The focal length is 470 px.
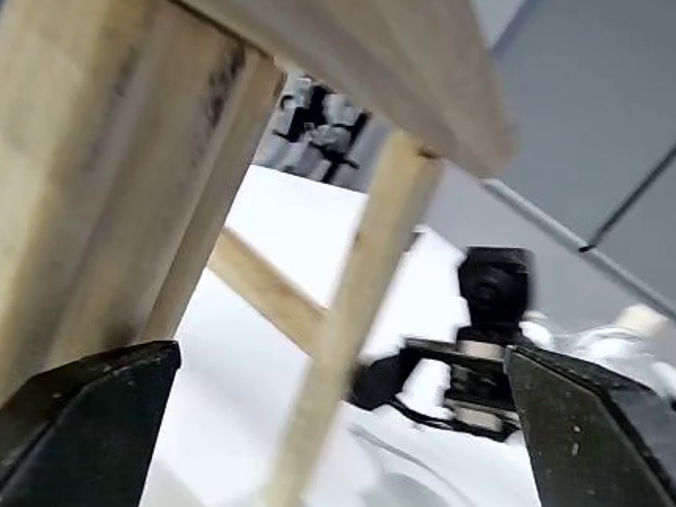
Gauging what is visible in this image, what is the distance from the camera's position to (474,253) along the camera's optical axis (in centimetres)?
27.5

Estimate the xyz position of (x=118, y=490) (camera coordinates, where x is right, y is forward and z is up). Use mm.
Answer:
(-34, 71, -37)

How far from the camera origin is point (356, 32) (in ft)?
0.280

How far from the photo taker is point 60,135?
0.075m

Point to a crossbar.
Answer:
(265, 292)

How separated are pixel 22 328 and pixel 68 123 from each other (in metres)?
0.036

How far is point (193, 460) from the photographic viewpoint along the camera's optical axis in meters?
0.269

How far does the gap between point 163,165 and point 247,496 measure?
23.9 centimetres

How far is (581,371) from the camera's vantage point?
0.075 m

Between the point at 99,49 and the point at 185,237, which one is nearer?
the point at 99,49

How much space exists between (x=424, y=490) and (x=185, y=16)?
0.381 metres

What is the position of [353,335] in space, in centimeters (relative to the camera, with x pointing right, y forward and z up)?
(0.8, 23.6, -4.1)

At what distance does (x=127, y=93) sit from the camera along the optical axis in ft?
0.256

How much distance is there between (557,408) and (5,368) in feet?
0.313

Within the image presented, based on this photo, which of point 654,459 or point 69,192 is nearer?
point 654,459

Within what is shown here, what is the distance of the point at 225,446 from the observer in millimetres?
291

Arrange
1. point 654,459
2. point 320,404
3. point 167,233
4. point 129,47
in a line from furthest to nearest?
point 320,404 → point 167,233 → point 129,47 → point 654,459

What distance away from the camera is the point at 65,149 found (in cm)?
7.6
